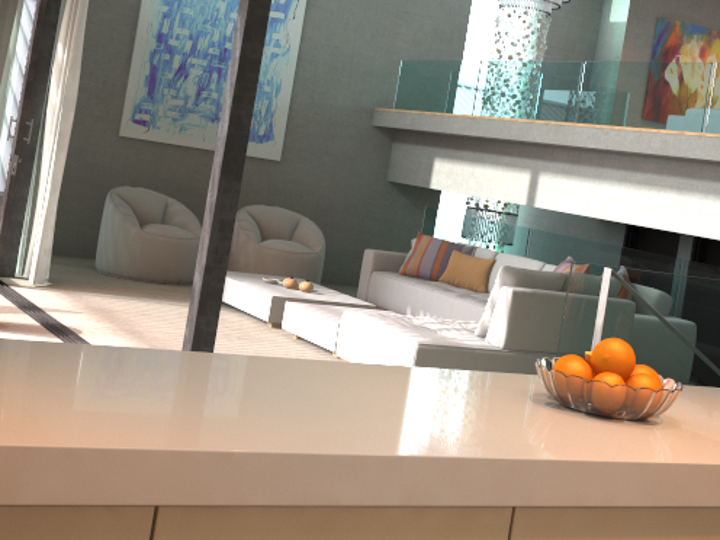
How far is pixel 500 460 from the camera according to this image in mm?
2110

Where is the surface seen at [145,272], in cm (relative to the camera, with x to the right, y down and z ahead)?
(-188, 1, 1159)

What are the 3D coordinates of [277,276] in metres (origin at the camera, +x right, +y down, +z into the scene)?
(-0.71, 0.05, 11.39)

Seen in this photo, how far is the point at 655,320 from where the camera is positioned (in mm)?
7692

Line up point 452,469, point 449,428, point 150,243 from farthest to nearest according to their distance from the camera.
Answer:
1. point 150,243
2. point 449,428
3. point 452,469

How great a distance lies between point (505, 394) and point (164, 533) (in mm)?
1053

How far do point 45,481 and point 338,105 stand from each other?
12.2m

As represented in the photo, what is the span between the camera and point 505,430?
2350 mm

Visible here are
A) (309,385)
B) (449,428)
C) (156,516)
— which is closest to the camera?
(156,516)

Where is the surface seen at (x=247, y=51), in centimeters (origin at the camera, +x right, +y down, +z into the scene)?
(-57, -110, 648)

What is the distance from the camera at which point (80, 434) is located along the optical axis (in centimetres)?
186

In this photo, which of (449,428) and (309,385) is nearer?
(449,428)

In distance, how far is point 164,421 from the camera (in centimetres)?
202

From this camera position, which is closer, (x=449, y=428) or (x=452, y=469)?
(x=452, y=469)

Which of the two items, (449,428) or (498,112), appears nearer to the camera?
(449,428)

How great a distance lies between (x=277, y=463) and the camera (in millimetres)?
1930

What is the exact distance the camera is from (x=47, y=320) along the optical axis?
868cm

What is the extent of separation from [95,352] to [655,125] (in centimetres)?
820

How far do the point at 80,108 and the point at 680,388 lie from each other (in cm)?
1061

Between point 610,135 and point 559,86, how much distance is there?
121 cm

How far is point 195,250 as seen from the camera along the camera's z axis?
11867 mm

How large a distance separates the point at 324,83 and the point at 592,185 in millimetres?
3887

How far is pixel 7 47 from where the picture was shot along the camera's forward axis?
10.7 meters
